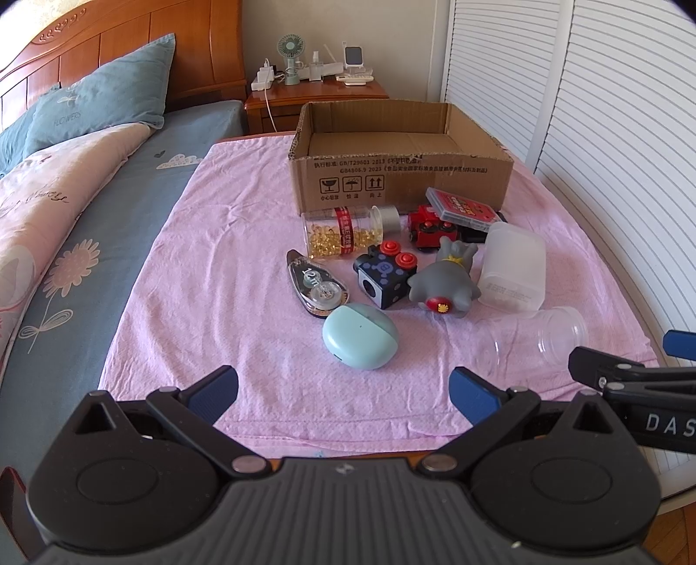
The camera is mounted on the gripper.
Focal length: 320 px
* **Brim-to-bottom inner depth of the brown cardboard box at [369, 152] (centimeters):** 7 cm
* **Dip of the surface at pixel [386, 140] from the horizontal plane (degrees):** 1 degree
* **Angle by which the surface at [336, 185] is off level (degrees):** 90 degrees
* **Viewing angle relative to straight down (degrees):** 42 degrees
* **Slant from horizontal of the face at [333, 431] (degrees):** 0 degrees
